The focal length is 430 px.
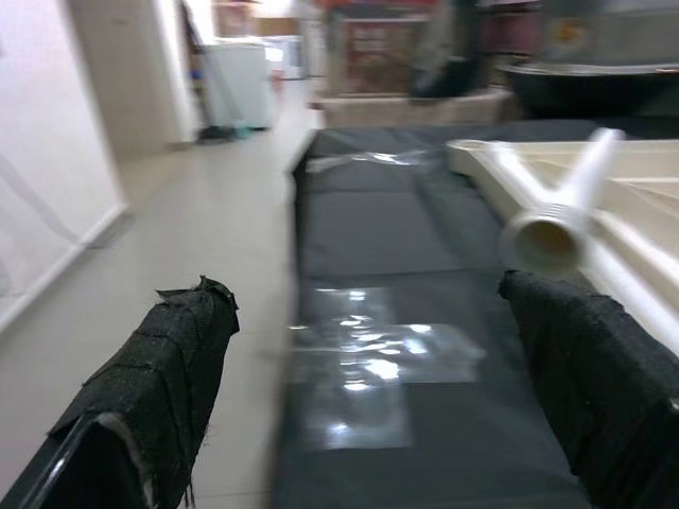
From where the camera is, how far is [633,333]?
6.8cm

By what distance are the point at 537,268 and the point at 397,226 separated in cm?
18.1

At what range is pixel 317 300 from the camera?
33.4 cm

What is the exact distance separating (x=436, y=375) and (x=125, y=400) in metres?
0.224

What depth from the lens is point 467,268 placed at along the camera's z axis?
37.1 centimetres

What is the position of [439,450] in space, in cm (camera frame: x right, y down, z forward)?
(4.9, 9.8, 21.4)

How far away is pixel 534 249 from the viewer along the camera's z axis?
28.5 centimetres

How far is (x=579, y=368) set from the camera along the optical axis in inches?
2.94

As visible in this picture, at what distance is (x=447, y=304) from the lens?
32.5 centimetres

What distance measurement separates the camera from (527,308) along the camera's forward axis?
0.307ft

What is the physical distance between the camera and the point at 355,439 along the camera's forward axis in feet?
0.726

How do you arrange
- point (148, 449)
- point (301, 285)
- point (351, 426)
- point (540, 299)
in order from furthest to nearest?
point (301, 285), point (351, 426), point (540, 299), point (148, 449)

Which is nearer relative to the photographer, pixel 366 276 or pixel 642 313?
pixel 642 313

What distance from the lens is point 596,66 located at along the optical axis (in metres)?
0.864

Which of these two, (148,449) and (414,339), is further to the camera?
(414,339)

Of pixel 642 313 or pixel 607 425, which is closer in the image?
pixel 607 425

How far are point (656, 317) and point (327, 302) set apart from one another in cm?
21.4

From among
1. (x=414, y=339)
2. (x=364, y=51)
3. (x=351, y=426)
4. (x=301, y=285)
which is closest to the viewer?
(x=351, y=426)

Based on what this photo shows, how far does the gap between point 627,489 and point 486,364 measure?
211mm

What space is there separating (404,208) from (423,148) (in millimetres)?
246

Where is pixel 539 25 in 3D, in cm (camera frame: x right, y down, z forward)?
(45.7, -53.4, 98.0)

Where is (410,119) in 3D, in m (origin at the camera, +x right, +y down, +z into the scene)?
(0.191, -0.386, 1.207)

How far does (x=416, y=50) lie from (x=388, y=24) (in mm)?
99
